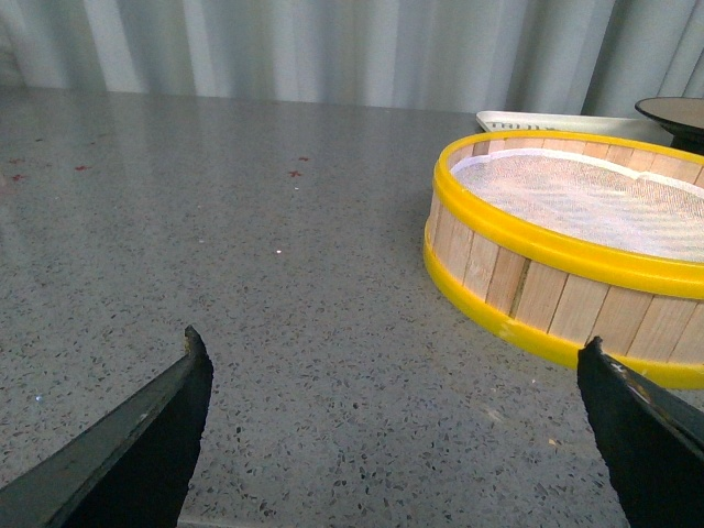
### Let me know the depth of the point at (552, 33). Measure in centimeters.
Around 66.2 centimeters.

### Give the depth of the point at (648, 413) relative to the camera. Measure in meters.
Around 0.078 meters.

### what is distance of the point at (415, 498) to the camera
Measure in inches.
Around 6.4 inches.

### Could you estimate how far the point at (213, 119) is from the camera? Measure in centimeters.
Around 62.2 centimeters.

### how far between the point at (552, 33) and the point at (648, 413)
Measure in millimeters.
Around 744 millimeters.

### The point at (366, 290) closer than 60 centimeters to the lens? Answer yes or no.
Yes.

